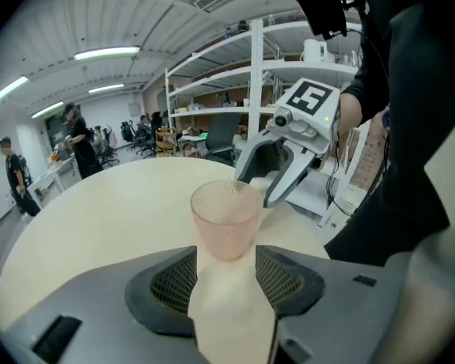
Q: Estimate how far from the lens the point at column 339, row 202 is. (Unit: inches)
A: 34.8 in.
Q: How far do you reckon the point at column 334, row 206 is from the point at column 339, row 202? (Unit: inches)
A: 2.5 in.
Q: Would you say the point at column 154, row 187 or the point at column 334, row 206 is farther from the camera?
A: The point at column 334, row 206.
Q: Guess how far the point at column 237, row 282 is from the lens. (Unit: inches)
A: 5.2 in.
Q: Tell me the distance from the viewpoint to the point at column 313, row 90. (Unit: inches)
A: 4.8 in.
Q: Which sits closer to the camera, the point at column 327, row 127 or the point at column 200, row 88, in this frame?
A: The point at column 327, row 127.
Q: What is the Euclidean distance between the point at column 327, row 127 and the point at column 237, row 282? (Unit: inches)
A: 9.1 in.
